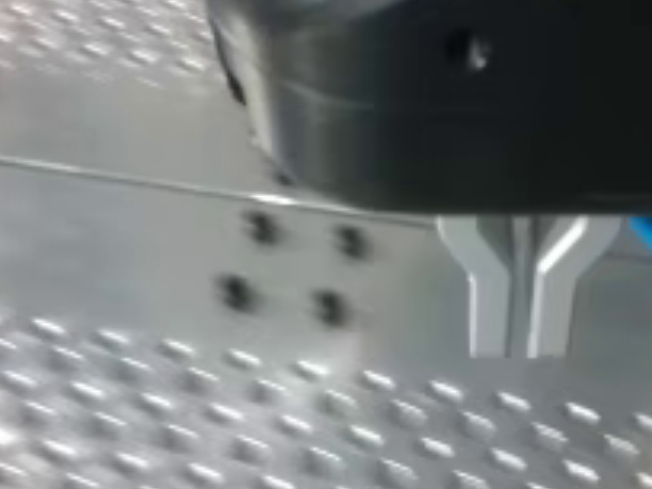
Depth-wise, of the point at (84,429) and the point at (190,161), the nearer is the point at (84,429).
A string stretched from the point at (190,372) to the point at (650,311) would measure 143 mm.
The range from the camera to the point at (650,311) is 298 mm.
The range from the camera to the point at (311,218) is 334 mm.
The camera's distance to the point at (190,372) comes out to 289 mm.
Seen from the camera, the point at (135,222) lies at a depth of 336 mm.
